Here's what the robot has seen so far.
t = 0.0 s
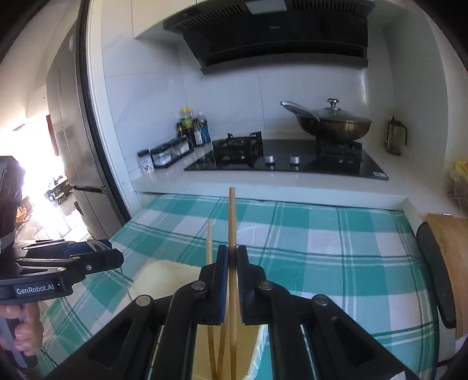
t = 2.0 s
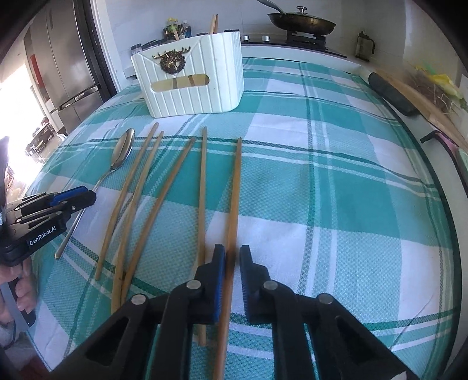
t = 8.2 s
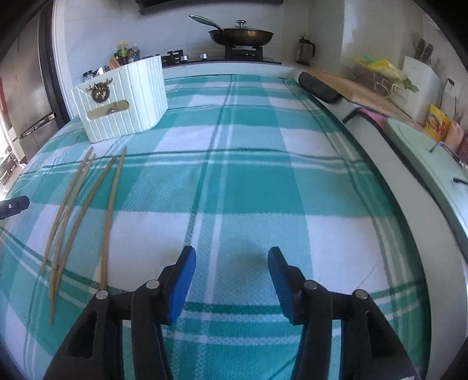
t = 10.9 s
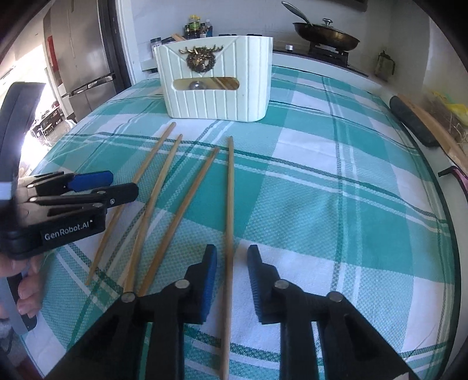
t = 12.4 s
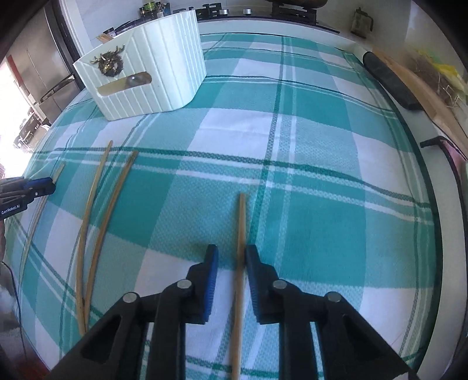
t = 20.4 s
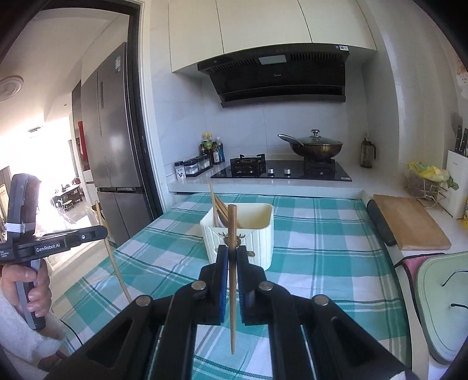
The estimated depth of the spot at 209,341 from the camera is ten inches.
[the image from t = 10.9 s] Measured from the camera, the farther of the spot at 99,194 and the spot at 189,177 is the spot at 189,177.
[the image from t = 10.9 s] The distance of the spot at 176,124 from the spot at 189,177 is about five inches.
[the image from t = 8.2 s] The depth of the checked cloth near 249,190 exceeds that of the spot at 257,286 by two inches.
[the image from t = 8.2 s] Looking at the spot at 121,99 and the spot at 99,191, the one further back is the spot at 121,99.
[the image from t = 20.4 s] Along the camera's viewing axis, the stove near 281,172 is thirty-seven inches out.
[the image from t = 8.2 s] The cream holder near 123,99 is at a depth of eight inches.
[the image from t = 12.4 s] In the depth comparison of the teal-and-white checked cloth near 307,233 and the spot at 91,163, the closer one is the teal-and-white checked cloth near 307,233.
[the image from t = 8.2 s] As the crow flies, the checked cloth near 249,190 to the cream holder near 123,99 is ten inches.
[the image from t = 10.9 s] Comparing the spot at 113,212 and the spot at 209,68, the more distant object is the spot at 209,68.
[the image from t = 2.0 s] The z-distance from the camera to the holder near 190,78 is eight inches.
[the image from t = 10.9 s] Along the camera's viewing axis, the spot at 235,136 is nine inches out.
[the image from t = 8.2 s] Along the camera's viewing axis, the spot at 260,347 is three inches out.
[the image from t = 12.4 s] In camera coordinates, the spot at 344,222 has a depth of five inches.
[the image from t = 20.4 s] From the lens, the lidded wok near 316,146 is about thirty-one inches away.
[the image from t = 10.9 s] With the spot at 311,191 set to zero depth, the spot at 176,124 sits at three inches.
